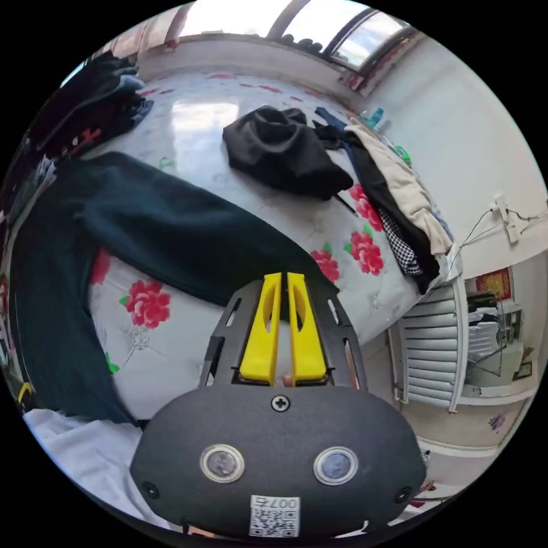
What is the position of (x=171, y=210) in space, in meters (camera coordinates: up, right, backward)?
(0.157, -0.236, -0.301)

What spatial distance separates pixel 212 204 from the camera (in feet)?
1.096

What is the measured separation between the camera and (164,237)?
0.283m

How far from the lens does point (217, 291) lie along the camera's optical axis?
309mm

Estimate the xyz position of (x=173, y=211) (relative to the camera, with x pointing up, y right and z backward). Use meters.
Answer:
(0.154, -0.229, -0.302)

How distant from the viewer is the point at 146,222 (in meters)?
0.273

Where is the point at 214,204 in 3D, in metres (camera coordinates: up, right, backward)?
(0.174, -0.140, -0.336)

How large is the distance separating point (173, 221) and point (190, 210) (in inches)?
1.84

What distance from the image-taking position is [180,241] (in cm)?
29.1

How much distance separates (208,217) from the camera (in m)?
0.321

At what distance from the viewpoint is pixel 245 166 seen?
14.71 inches

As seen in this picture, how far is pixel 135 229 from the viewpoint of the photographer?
264 millimetres

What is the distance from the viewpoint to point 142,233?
0.270 m
